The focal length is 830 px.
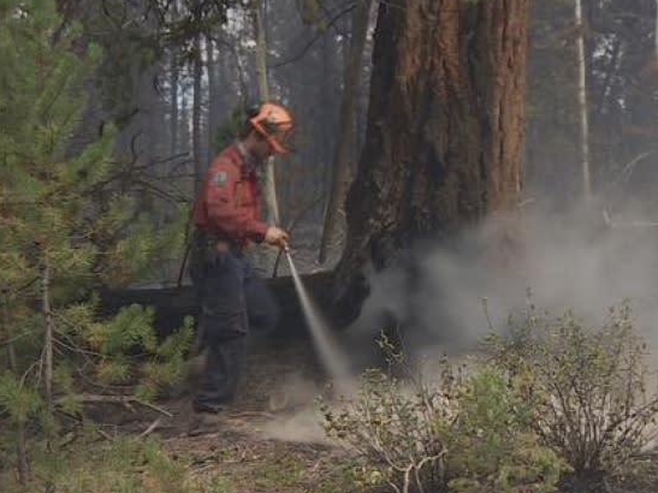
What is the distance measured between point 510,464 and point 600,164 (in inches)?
1484

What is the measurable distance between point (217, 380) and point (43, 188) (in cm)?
266

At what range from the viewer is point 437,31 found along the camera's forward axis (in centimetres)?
607

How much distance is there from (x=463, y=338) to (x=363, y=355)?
2.77 ft

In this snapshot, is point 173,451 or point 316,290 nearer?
point 173,451

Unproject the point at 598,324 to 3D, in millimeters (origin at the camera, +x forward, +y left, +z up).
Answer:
(6215, -2019, -581)

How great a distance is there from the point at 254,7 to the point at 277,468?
4.70 meters

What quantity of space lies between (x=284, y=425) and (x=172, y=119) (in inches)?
1560

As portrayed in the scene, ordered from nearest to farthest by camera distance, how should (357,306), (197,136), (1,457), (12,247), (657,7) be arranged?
(12,247) → (1,457) → (357,306) → (197,136) → (657,7)

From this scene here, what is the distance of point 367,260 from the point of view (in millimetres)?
6305

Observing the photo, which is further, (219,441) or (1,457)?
(219,441)

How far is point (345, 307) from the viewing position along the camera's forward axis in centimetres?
641

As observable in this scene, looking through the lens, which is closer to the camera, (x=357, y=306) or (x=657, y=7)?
(x=357, y=306)

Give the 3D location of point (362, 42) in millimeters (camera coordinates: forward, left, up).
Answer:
(10242, -414, 2501)

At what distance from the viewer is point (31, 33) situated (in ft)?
11.3

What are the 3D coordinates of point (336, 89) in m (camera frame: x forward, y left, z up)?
(26.90, -0.23, 5.06)

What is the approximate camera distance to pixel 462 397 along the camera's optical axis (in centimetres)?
348

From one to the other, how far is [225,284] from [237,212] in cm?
52

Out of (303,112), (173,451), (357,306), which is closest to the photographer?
(173,451)

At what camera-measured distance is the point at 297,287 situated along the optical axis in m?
6.27

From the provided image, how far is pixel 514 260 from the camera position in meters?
6.15

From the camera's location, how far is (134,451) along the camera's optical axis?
12.3ft

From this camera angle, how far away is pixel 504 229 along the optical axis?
6.11 meters
